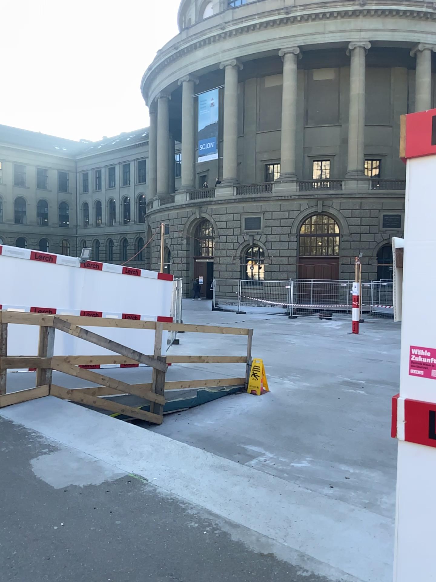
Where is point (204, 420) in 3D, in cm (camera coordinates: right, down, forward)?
(-12, 133, 470)

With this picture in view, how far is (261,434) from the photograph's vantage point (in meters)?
4.28

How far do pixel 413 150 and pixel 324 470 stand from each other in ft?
8.76

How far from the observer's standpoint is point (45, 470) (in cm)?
361

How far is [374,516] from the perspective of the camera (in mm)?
2959

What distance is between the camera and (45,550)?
2.63m

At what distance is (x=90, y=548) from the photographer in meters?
2.65

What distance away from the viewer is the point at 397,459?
1738mm

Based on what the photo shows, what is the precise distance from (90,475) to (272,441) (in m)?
1.53

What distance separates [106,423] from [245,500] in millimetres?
1941

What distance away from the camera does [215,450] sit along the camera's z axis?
3.99 m

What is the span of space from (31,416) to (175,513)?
2.37 m

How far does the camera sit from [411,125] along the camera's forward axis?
1647mm

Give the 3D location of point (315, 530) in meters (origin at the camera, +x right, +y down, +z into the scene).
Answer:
(0.58, 1.43, 2.81)

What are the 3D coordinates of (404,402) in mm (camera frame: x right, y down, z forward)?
(648, 408, 1667)

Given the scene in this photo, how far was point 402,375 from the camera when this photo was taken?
168 centimetres
